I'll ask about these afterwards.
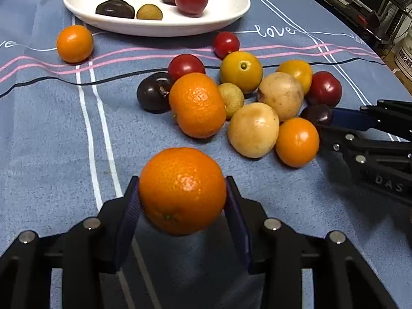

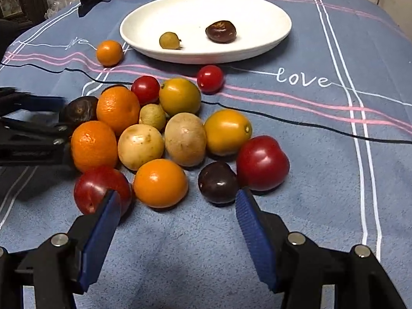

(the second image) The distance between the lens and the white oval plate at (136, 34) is 34.7cm.
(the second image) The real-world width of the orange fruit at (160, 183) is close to 3.6cm.
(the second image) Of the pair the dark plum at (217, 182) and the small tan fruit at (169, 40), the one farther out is the small tan fruit.
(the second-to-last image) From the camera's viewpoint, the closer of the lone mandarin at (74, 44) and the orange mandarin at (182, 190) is the orange mandarin.
